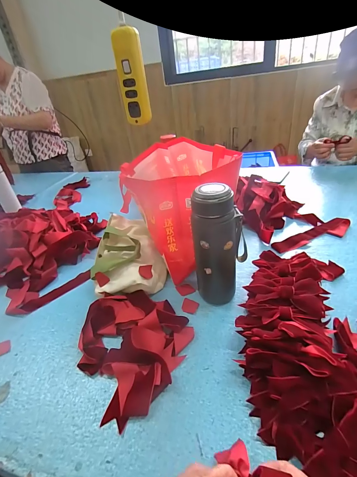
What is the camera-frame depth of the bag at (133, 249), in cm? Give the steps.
Edges: (113, 213), (113, 295)
Physical span parallel to the image plane ≈ 20.7 cm
Span in pixels = 295 - 213 = 82 px
Focal length ≈ 250 px
Depth = focal length × physical span / span in pixels = 250 × 20.7 / 82 = 63.1 cm
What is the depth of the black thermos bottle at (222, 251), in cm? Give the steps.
Edges: (212, 182), (225, 304)
Physical span parallel to the image plane ≈ 24.4 cm
Span in pixels = √((225 - 212)² + (304 - 182)²) = 123 px
Depth = focal length × physical span / span in pixels = 250 × 24.4 / 123 = 49.6 cm
